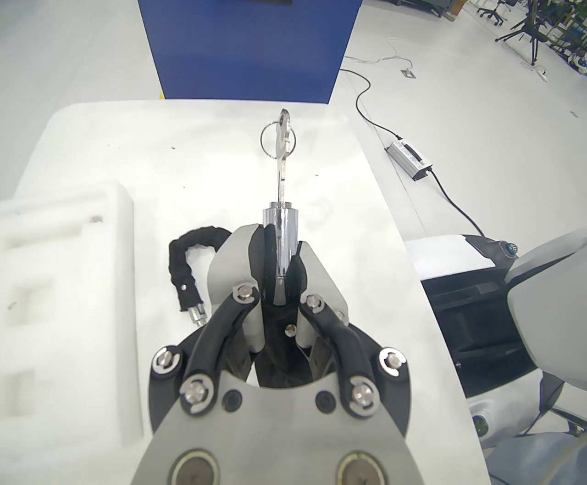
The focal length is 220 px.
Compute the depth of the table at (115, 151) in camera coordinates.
Close to 36.1cm.
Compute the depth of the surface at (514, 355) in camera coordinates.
Close to 55.5cm.
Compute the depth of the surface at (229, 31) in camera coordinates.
Close to 39.2cm.
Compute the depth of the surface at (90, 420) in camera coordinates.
Close to 17.6cm.
